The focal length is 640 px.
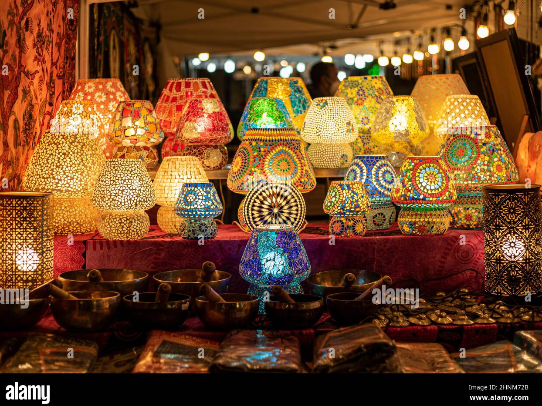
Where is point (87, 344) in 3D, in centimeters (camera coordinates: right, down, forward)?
(-73, 57, 254)

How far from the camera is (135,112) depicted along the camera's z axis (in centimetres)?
343

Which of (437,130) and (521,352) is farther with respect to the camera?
(437,130)

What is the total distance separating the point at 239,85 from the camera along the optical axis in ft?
42.0

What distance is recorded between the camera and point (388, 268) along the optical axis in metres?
3.22

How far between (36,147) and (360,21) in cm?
459

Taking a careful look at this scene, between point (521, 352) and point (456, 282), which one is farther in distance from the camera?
point (456, 282)

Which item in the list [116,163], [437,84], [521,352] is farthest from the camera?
[437,84]

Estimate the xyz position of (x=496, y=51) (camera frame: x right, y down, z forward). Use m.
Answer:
(1.49, -1.00, 4.21)

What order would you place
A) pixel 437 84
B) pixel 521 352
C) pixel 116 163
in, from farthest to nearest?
pixel 437 84
pixel 116 163
pixel 521 352

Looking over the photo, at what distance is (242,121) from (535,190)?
1678 mm

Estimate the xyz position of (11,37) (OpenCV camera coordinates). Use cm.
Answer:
(-126, -81, 309)

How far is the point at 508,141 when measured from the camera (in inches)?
171

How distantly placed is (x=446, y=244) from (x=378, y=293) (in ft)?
2.05

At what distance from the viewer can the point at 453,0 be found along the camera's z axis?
7083 millimetres

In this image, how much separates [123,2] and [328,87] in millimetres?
1939

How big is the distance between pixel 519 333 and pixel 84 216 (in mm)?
2179

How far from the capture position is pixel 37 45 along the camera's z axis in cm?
341

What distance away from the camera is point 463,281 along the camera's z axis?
3.25 m

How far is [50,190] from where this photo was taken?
3.15 metres

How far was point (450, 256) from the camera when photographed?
3.24 m

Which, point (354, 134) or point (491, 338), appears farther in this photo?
point (354, 134)

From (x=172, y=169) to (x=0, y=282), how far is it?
100 centimetres
